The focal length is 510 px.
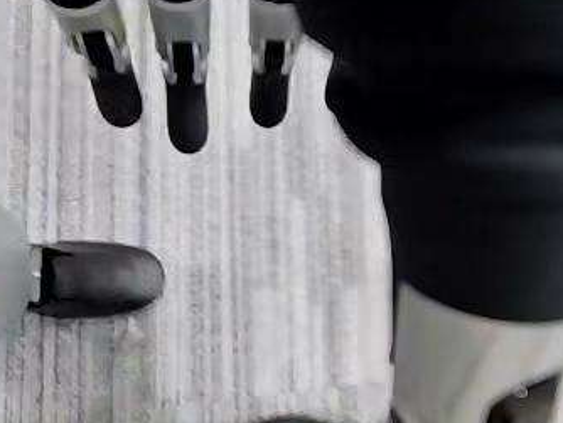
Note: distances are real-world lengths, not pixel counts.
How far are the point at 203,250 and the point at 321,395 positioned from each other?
0.656 ft

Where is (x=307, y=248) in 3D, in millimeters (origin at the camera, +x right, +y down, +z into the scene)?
(28, 41, 563)

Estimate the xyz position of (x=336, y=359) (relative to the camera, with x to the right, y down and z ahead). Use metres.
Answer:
(0.059, 0.161, 0.555)

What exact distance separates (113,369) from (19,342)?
3.48 inches

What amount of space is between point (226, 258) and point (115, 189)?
0.132m

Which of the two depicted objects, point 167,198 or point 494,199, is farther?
point 167,198

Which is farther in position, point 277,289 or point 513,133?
point 277,289

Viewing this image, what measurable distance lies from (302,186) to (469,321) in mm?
511

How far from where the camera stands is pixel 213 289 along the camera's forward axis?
0.515 metres

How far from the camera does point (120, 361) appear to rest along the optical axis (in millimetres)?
470

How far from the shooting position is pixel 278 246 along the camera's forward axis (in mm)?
550

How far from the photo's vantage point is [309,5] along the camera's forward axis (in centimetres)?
6.2

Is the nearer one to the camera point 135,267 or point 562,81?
point 562,81

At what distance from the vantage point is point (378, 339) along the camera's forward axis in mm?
577

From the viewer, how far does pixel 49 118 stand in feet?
1.556

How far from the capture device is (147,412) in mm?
472

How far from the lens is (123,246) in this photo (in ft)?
1.523

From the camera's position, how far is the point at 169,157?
0.517 metres

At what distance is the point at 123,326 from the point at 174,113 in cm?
35.2

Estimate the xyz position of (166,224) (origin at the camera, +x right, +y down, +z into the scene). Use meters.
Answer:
(-0.117, 0.013, 0.506)

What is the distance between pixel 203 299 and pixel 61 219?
0.158m
